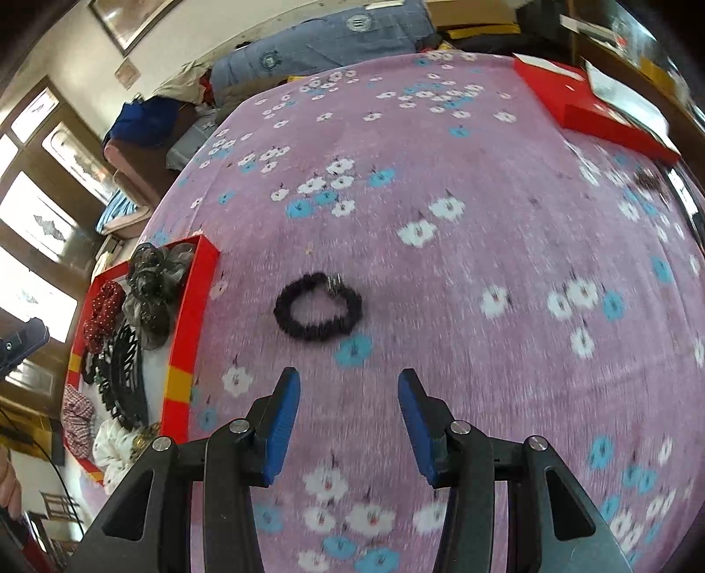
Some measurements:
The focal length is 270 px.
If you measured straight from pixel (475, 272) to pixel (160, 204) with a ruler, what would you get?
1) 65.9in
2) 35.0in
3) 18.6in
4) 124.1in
3)
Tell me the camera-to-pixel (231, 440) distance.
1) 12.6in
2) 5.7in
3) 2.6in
3)
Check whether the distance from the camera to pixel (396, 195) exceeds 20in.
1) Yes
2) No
2)
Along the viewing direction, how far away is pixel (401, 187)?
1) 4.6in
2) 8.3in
2)
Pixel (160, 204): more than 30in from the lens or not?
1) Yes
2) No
2)
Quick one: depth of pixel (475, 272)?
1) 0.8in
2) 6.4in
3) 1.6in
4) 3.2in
2)
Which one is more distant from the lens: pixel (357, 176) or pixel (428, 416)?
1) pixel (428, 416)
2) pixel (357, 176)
2)
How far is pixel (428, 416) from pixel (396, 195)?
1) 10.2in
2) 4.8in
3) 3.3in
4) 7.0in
4)
